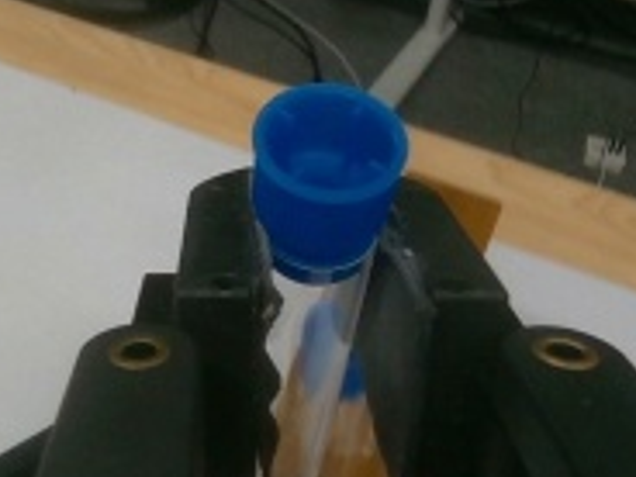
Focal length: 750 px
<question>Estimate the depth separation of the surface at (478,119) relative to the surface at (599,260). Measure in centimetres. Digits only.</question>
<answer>116.4</answer>
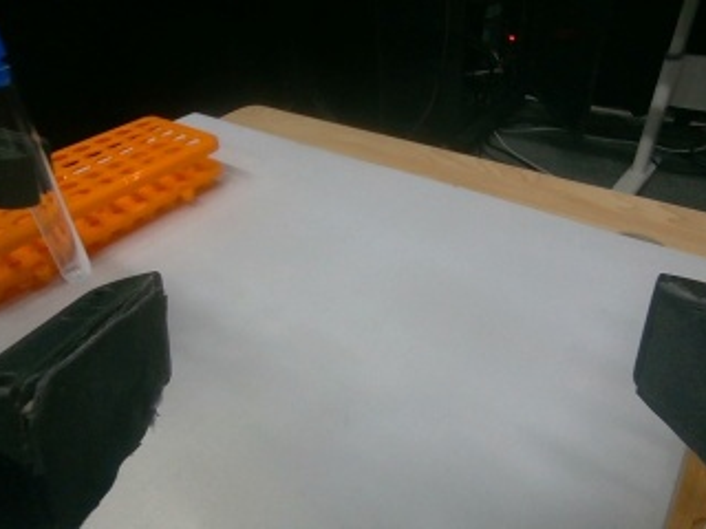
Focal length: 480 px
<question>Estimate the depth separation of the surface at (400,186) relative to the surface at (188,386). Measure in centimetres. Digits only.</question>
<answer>16.3</answer>
